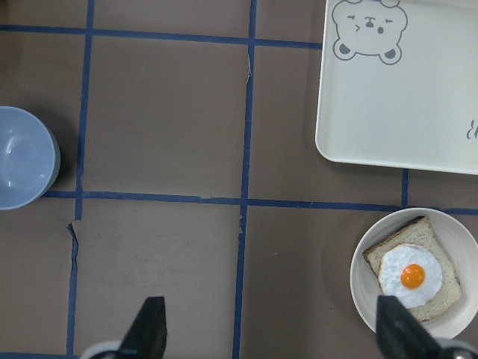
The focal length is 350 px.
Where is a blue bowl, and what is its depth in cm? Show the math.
Pixel: (19, 168)
Edge pixels: (30, 113), (30, 202)
Span in pixels = 202 - 113 = 89 px
Physical span: about 11.8 cm
Distance from the camera = focal length * physical span / span in pixels = 350 * 11.8 / 89 = 46.4 cm
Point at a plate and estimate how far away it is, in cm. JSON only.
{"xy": [366, 300], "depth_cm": 50.2}
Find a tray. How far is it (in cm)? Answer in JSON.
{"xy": [403, 98], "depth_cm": 51.9}
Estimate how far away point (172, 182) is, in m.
0.51
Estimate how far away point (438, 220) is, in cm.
49.9
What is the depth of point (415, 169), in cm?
51.9
